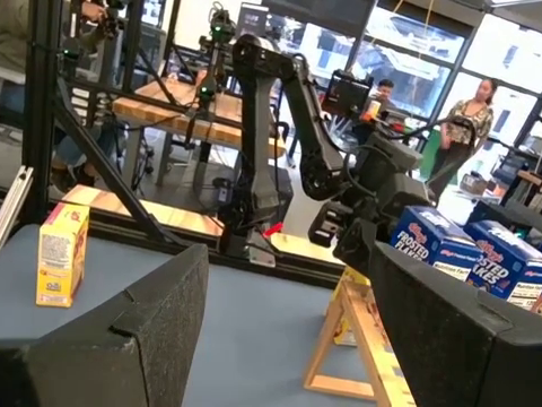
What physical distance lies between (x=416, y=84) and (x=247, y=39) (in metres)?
4.405

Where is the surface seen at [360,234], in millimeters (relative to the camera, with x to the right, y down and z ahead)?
(102, 35, 418)

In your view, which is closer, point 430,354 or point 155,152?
point 430,354

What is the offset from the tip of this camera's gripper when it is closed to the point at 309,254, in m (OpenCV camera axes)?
(0.076, 0.093, 0.686)

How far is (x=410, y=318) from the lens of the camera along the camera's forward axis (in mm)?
85

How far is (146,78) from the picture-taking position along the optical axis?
1828mm

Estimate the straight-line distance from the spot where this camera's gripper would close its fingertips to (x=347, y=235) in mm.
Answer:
329

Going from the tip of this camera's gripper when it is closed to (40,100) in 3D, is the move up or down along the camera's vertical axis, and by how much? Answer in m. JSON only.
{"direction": "up", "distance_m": 0.177}

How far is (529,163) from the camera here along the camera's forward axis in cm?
373.4

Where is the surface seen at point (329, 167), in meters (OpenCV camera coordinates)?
(0.084, -0.052, 0.535)

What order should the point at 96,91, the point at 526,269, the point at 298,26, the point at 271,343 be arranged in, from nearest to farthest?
the point at 526,269 < the point at 271,343 < the point at 96,91 < the point at 298,26

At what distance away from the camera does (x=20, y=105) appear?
6.263 feet

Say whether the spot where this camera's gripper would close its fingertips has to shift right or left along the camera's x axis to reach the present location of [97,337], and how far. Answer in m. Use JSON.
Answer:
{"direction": "left", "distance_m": 0.035}

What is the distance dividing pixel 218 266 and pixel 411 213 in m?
0.423

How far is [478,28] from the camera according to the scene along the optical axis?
167.66 inches

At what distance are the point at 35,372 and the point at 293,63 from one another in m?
0.573

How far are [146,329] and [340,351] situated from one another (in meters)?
0.581

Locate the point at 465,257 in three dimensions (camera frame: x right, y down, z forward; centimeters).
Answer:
(16.8, 4.6, 31.9)

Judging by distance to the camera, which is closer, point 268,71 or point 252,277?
point 268,71

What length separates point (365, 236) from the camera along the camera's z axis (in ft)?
1.369

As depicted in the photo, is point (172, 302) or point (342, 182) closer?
point (172, 302)

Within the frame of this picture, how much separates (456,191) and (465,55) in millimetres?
1632

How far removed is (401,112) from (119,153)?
366.2 centimetres

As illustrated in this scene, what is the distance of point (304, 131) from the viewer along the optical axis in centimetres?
55.9

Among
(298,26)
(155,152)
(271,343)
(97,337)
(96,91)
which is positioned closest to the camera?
(97,337)

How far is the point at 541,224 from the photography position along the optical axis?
3.254 m

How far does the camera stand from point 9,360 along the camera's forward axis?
0.032 metres
